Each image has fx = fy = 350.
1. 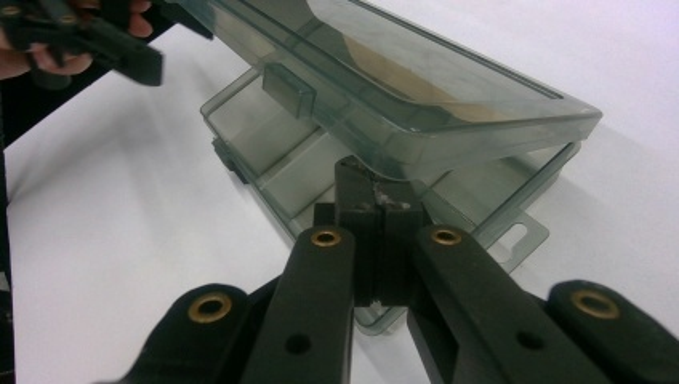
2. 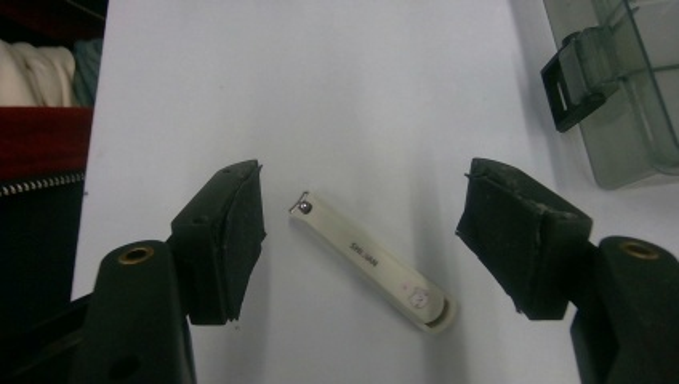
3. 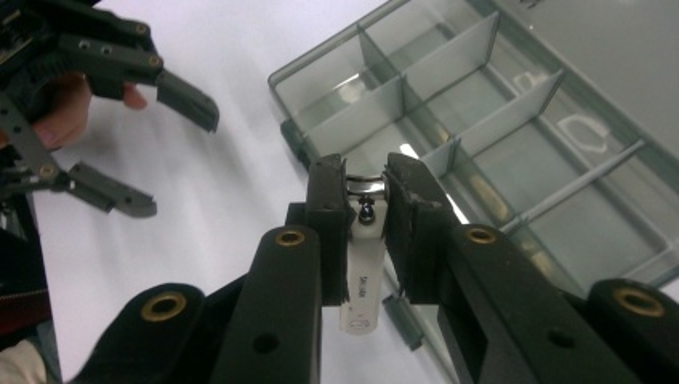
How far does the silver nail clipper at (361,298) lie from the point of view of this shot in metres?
0.114
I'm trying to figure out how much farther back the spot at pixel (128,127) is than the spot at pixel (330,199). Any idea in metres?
0.197
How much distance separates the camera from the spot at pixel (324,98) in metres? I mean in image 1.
0.098
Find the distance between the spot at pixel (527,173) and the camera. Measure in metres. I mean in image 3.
0.196
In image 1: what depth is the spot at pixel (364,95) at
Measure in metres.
0.090
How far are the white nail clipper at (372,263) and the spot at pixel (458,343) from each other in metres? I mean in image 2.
0.042
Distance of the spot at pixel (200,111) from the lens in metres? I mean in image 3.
0.202
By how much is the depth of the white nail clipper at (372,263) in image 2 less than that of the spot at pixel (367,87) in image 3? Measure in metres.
0.117
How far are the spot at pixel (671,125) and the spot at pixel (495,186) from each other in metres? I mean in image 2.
0.057
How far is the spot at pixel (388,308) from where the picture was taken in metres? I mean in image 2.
0.130
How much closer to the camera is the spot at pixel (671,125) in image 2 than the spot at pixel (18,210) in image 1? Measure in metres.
0.243
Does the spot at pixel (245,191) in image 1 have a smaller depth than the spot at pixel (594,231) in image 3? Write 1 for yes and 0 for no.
0
